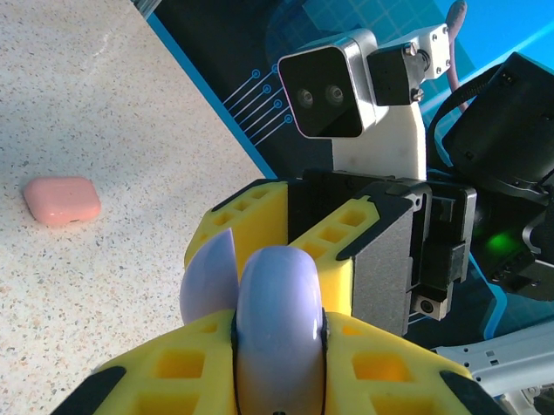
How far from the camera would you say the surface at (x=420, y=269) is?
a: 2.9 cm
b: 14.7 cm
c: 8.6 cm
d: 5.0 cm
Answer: b
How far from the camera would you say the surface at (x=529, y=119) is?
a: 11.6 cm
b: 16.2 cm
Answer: b
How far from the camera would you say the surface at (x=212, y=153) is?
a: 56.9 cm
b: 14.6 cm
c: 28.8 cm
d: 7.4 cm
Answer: a
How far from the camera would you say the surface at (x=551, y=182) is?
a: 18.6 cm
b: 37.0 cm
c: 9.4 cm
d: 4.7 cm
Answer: a
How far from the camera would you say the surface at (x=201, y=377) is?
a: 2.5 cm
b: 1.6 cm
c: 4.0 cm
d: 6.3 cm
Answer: d
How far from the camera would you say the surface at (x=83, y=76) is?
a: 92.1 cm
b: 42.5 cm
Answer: b
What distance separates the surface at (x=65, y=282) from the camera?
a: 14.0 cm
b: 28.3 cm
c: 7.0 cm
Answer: b
